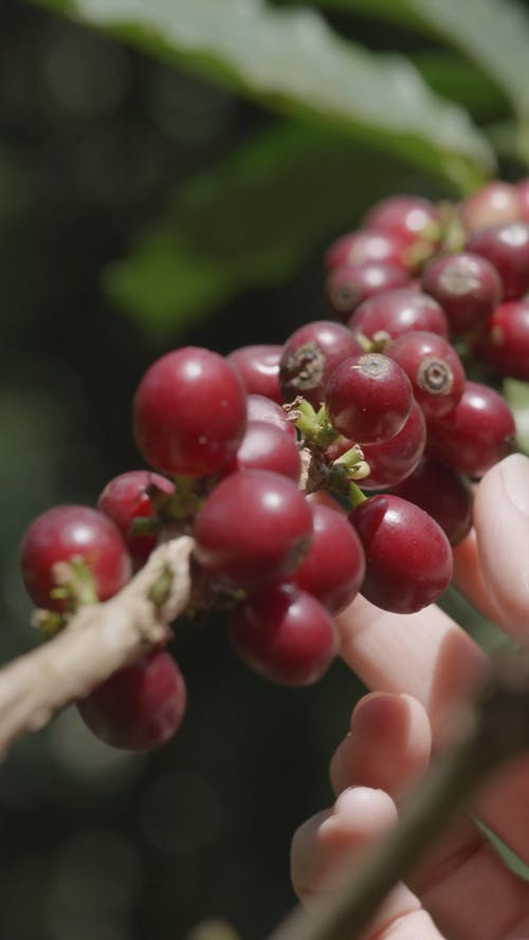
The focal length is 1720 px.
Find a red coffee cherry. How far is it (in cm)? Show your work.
Pixel: (189, 412)
Edge pixels: (183, 473), (197, 347)
Size in pixels = sqrt((197 - 183)^2 + (473 - 347)^2) = 127 px
Real size: about 1.5 cm
Depth = focal length * real size / size in pixels = 1720 * 1.5 / 127 = 20.3 cm
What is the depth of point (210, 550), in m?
0.203
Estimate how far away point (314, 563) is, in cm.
21.0
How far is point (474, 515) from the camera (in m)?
0.266
